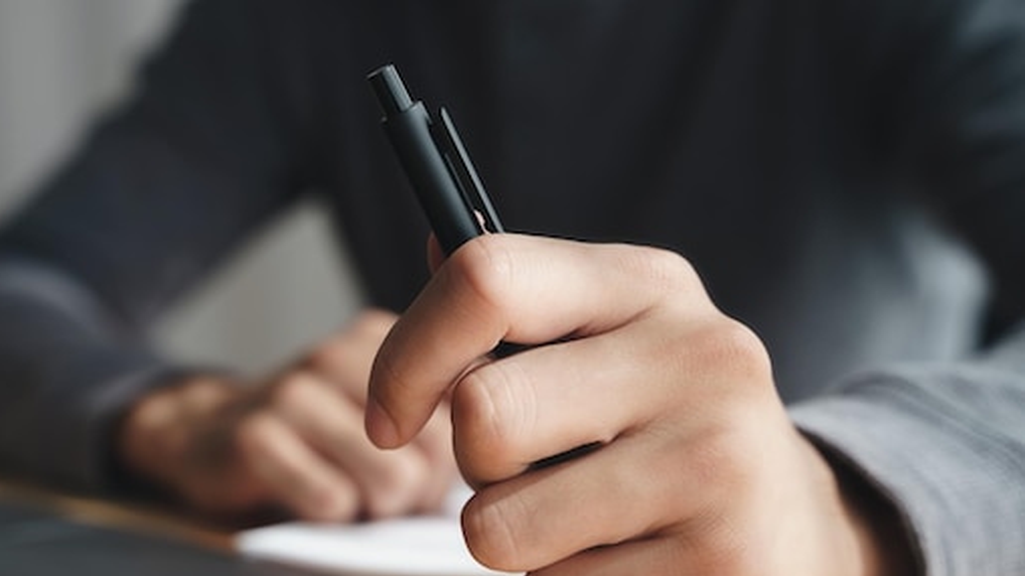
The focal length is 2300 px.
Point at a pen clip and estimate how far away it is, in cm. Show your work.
Location: (464, 172)
Endpoints: (440, 109), (494, 232)
Span in the image = √((494 − 440)² + (232 − 109)²) = 134 px
True span ≈ 2.9 cm
Distance from the camera = focal length × true span / span in the image = 2300 × 2.9 / 134 = 49.8 cm
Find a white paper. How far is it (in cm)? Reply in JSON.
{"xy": [379, 548], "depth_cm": 67.8}
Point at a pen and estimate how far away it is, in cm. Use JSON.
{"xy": [446, 190], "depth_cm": 49.3}
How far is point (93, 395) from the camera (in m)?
0.868
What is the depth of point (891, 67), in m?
0.849
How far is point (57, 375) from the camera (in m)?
0.892
